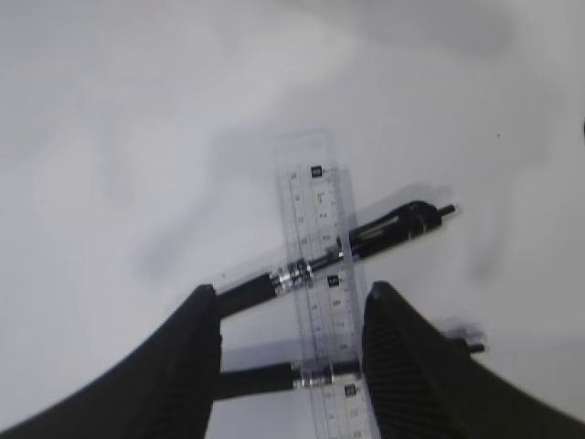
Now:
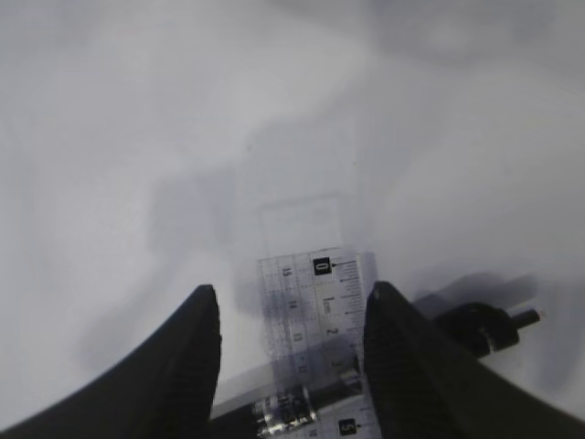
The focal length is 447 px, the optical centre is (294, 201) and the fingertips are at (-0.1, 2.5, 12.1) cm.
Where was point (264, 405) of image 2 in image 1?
[278, 270]
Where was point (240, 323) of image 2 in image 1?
[262, 219]
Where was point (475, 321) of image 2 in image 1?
[415, 212]
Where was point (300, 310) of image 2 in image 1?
[302, 204]
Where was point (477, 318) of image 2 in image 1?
[417, 210]
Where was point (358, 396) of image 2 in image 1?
[340, 261]
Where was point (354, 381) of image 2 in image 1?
[337, 254]
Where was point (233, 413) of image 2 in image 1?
[255, 280]
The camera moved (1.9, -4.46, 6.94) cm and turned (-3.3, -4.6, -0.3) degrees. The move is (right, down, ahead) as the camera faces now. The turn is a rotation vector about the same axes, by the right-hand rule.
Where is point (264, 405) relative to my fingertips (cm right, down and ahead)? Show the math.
In image 1: (278, 270)
Lens distortion: small
Corrected for the turn = (278, 270) rotated by (3.3, 4.6, 0.3) degrees = (314, 244)
Parallax in y = 244 - 405 = -161 px
Pixels from centre = 244 - 201 = 43 px
Depth = (focal length × move down - pixels from centre × move ahead) / parallax = (447 × (-4.46) - 43 × 6.94) / (-161) = (-1993.62 - 298.42) / (-161) = -2292.04 / (-161) = 14.2 cm
Right of the camera = (x - centre x) × depth / focal length = (264 - 294) × 14.2 / 447 = -1.0 cm
Down from the camera = (y - centre y) × depth / focal length = (405 - 201) × 14.2 / 447 = 6.5 cm
Offset = (right, down, depth) - fingertips = (-1.0, 6.5, 14.2) - (-0.1, 2.5, 12.1) = (-0.9, 4.0, 2.1) cm
If I closed now, would that point be between the fingertips? no
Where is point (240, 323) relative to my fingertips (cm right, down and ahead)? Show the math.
In image 1: (262, 219)
Lens distortion: small
Corrected for the turn = (262, 219) rotated by (3.3, 4.6, 0.3) degrees = (298, 193)
Parallax in y = 193 - 323 = -130 px
Pixels from centre = 193 - 201 = -8 px
Depth = (focal length × move down - pixels from centre × move ahead) / parallax = (447 × (-4.46) - (-8) × 6.94) / (-130) = (-1993.62 - (-55.52)) / (-130) = -1938.1 / (-130) = 14.9 cm
Right of the camera = (x - centre x) × depth / focal length = (240 - 294) × 14.9 / 447 = -1.8 cm
Down from the camera = (y - centre y) × depth / focal length = (323 - 201) × 14.9 / 447 = 4.1 cm
Offset = (right, down, depth) - fingertips = (-1.8, 4.1, 14.9) - (-0.1, 2.5, 12.1) = (-1.7, 1.6, 2.8) cm
If I closed now, would that point be between the fingertips? no
